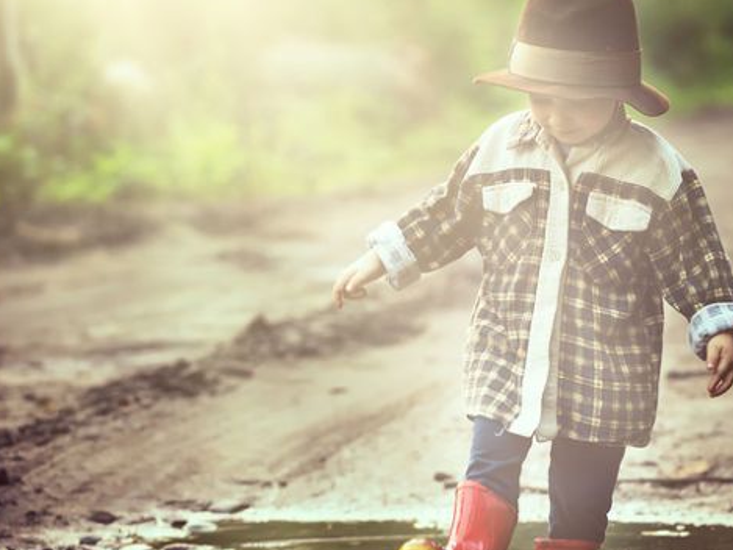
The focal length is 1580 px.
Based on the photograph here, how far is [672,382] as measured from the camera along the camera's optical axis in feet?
21.2

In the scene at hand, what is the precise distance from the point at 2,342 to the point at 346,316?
1.62m

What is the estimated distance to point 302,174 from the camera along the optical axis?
13.3 m

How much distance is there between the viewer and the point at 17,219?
10660 millimetres

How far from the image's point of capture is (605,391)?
371 cm

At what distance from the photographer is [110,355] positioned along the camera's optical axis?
7119 millimetres

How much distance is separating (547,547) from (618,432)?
14.3 inches

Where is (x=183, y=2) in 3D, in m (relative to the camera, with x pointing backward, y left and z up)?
(-16.44, 1.89, 2.82)

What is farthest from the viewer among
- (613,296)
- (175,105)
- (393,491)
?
(175,105)

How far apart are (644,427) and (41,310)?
16.4ft

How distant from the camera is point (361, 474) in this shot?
17.7 ft

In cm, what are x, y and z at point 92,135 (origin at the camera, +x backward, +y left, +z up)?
(-1273, 218, 112)

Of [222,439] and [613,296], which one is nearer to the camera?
[613,296]

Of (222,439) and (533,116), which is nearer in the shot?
(533,116)

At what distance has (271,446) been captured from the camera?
18.6 feet

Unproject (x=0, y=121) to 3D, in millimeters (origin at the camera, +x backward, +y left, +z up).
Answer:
(-12584, 2866, 1211)

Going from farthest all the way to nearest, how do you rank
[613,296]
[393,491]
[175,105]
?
1. [175,105]
2. [393,491]
3. [613,296]

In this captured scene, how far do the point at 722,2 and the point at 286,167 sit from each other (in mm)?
13310

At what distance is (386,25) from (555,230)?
49.2 ft

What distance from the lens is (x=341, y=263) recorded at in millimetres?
9397

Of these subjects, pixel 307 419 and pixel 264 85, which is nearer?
pixel 307 419

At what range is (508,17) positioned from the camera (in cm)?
1948

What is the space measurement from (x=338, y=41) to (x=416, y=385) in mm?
12028
